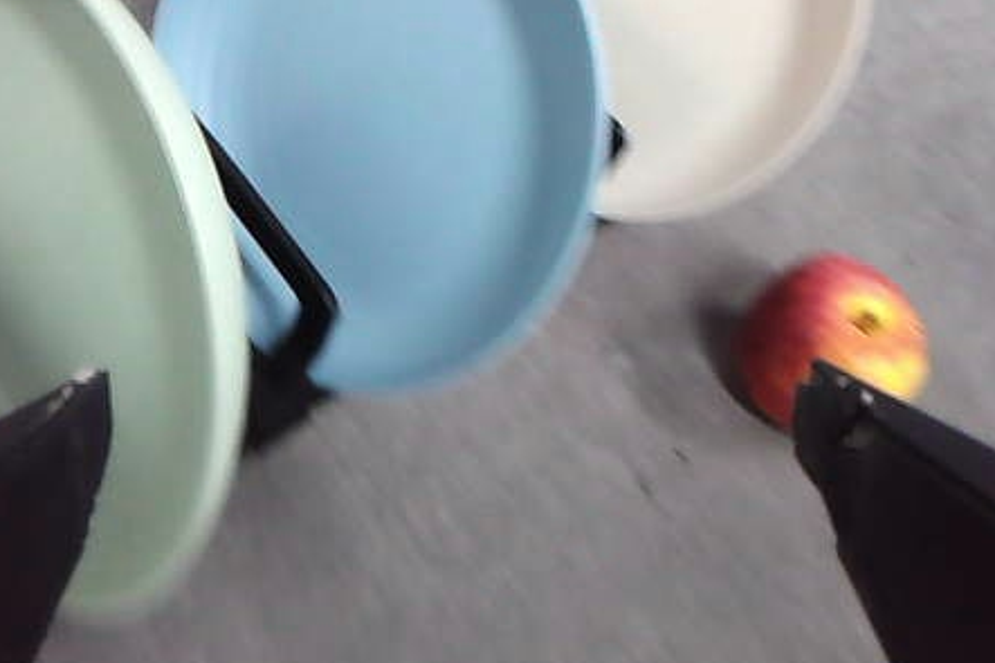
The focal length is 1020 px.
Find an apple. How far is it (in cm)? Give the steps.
Location: (834, 311)
Opposite edges: (737, 357), (916, 314)
Size in pixels = sqrt((916 - 737)^2 + (357 - 314)^2) = 184 px
Real size: about 7.6 cm
Distance from the camera = focal length * real size / size in pixels = 1020 * 7.6 / 184 = 42.1 cm
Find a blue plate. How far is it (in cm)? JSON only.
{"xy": [376, 25], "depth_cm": 38.1}
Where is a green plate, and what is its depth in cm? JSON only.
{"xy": [25, 198], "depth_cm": 31.6}
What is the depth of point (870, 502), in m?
0.116
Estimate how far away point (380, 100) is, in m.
0.382
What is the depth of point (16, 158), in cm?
31.4
